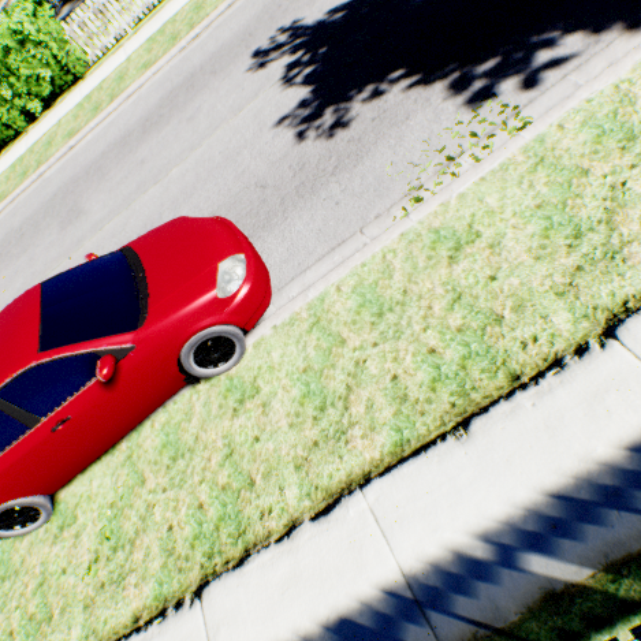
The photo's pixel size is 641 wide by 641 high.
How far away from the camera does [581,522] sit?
3005 mm

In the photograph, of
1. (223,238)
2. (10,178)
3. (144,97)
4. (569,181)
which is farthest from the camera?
(10,178)

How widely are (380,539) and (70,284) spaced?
4.07 meters

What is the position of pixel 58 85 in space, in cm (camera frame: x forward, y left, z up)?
(1278, 816, 730)

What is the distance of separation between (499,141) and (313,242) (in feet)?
7.54

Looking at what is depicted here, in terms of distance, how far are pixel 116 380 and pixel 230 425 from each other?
123 cm

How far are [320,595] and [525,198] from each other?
12.7 feet

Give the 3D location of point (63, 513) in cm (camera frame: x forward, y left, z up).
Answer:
(505, 304, -227)

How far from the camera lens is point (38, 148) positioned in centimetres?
1156

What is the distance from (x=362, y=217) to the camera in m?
5.16

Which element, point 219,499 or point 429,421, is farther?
point 219,499

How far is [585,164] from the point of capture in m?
4.09

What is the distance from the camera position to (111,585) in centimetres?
433

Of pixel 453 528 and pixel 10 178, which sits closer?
pixel 453 528

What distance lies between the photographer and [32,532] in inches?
202

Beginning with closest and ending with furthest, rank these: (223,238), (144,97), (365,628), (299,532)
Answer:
(365,628), (299,532), (223,238), (144,97)

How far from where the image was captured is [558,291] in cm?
370

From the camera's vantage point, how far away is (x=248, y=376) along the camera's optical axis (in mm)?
4727

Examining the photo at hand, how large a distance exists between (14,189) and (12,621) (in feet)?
34.2

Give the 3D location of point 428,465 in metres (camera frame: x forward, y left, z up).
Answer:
(3.56, -0.84, -1.13)

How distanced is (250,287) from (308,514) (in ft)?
7.19

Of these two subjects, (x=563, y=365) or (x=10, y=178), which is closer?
(x=563, y=365)

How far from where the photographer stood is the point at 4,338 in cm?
435
